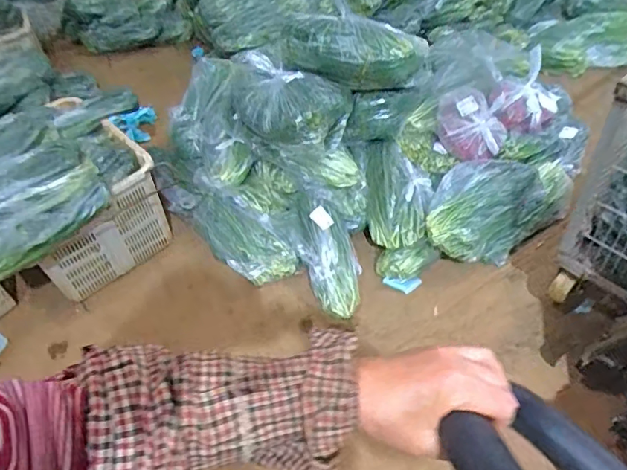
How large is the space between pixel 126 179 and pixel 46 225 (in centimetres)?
33.0

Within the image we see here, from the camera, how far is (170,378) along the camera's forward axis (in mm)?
307

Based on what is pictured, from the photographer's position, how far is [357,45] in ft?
5.374

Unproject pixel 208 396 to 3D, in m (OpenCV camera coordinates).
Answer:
(-0.065, 0.100, 0.312)

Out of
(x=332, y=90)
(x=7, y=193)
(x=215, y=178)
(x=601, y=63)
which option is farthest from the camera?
(x=601, y=63)

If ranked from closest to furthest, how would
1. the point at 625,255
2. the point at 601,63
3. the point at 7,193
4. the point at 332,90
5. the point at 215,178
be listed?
the point at 625,255, the point at 7,193, the point at 332,90, the point at 215,178, the point at 601,63

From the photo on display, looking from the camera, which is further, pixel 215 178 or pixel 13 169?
pixel 215 178

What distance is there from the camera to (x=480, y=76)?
78.41 inches

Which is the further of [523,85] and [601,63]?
[601,63]

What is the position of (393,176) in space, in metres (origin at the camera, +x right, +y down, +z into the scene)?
(0.265, -0.193, 1.655)

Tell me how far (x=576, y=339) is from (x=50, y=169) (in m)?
1.643

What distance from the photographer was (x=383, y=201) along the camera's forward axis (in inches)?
68.65

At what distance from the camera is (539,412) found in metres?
0.395

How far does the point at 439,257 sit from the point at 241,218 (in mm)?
719

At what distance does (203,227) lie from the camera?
181.1 cm

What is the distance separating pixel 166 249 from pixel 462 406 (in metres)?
1.688

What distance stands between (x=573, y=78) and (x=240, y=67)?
5.425 feet

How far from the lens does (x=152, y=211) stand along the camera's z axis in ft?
5.769

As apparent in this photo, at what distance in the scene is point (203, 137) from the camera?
6.737 feet

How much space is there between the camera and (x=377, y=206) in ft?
5.826

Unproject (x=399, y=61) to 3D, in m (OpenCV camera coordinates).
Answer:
(0.279, -0.562, 1.621)

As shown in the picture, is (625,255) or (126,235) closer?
(625,255)

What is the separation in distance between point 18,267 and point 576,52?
251.6 centimetres
